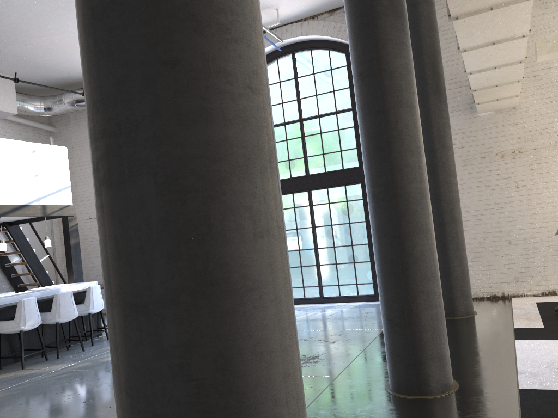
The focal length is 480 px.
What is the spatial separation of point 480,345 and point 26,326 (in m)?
5.84

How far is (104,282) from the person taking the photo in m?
1.29

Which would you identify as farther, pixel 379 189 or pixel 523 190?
pixel 523 190

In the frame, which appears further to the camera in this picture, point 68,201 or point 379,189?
point 68,201

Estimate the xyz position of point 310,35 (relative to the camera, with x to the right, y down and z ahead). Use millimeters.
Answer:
(598, -3404, 9058)

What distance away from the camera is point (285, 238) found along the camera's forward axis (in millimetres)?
1382

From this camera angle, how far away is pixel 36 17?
7.95 meters

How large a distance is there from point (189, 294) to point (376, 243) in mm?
3163

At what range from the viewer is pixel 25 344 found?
7.20m

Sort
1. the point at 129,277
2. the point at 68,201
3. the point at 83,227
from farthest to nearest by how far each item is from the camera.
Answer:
1. the point at 83,227
2. the point at 68,201
3. the point at 129,277

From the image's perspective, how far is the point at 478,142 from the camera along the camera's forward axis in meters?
7.86

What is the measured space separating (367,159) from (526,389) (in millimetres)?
2226

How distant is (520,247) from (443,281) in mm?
1783

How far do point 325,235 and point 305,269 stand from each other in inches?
30.5

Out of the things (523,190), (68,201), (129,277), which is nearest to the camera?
(129,277)

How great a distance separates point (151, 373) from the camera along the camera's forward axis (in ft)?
3.81

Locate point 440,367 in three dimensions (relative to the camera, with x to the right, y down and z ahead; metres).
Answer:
(1.32, 1.23, 3.94)

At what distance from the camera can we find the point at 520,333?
5494 mm

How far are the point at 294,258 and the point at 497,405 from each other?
6.23 meters

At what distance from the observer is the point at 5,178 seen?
309 inches

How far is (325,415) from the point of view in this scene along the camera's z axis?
148 inches

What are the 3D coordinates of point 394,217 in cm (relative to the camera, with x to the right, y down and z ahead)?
(95, 1, 397)

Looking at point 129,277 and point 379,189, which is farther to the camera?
point 379,189
